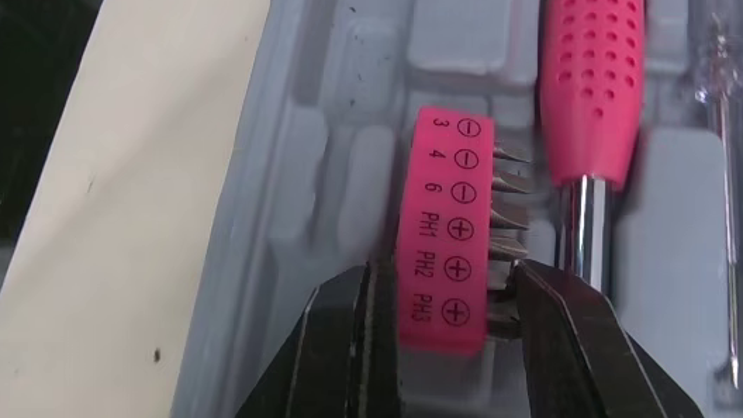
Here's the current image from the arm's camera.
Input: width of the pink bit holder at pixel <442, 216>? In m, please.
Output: 0.017 m
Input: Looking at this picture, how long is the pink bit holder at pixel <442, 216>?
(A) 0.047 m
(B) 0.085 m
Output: A
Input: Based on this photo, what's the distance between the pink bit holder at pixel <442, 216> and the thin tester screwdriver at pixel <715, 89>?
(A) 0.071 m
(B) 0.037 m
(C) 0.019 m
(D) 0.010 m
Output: A
